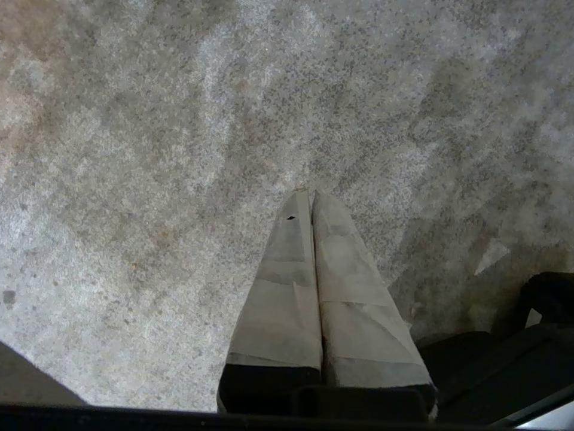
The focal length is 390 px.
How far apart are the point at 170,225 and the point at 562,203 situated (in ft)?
1.645

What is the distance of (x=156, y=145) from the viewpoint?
18.97 inches

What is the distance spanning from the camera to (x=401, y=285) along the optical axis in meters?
0.525

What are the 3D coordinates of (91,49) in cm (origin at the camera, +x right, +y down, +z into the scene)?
(-23.5, -19.9, 45.6)

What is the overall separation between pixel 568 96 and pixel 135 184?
1.759 feet

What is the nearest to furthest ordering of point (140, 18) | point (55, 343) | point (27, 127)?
point (140, 18) < point (27, 127) < point (55, 343)

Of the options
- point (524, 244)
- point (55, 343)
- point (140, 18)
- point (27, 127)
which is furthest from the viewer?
point (55, 343)

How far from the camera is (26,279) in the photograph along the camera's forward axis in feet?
1.729

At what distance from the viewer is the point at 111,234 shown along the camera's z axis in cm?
51.0

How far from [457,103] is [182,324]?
460 mm

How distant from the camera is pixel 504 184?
0.492m

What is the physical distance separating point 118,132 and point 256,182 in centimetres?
18.3

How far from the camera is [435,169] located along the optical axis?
488 mm

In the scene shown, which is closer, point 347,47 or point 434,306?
point 347,47

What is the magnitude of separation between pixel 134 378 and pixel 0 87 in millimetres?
432

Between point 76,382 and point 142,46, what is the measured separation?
487 mm

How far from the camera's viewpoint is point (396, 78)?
46.3 centimetres

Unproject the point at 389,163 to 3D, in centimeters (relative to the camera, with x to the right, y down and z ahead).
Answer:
(12.6, -6.4, 48.6)

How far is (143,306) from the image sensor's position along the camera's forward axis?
1.753ft

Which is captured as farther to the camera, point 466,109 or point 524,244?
point 524,244

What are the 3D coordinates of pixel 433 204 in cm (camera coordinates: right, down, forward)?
(18.5, -1.4, 49.9)

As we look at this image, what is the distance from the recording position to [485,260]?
516 millimetres

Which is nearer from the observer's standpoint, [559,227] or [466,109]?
[466,109]
